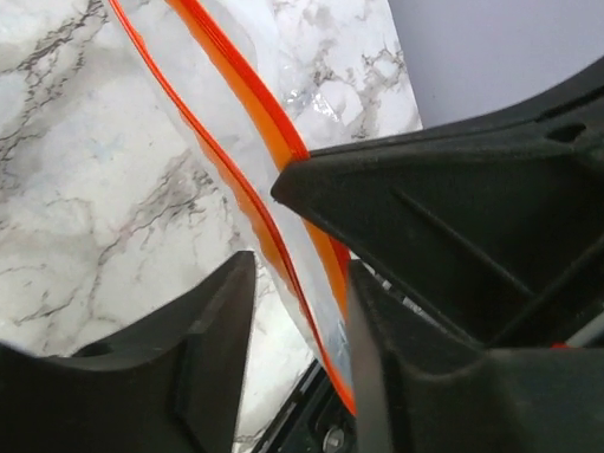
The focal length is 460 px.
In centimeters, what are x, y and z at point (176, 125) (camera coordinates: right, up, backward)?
(-8.2, 6.6, -30.2)

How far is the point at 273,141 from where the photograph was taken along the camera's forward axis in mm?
139

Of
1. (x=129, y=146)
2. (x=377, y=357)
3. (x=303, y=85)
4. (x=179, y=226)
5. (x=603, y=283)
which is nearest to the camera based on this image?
(x=377, y=357)

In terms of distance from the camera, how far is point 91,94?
0.261 metres

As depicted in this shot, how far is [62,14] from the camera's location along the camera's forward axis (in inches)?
9.74

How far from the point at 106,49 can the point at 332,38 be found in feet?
0.770

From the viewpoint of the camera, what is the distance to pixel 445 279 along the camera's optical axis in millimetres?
139

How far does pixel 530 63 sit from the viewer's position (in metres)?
0.510

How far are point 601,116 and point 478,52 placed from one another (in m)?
0.479

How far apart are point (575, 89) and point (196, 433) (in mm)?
129

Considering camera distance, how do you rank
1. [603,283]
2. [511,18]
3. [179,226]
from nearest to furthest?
[603,283], [179,226], [511,18]

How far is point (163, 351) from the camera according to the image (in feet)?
0.241

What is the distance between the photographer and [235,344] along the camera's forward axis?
0.388 feet

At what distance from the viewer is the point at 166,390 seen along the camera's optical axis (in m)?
0.065

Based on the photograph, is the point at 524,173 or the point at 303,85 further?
the point at 303,85

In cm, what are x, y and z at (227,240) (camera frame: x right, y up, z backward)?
(-5.4, -1.0, -34.1)

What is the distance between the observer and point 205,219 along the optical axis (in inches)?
12.81

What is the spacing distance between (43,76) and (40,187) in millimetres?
58

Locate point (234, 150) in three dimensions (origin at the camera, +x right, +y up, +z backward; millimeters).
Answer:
(-50, 56, -345)

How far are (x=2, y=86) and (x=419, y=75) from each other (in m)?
0.478

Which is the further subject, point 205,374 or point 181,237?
point 181,237

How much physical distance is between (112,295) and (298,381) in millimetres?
194

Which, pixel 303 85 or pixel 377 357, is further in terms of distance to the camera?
pixel 303 85
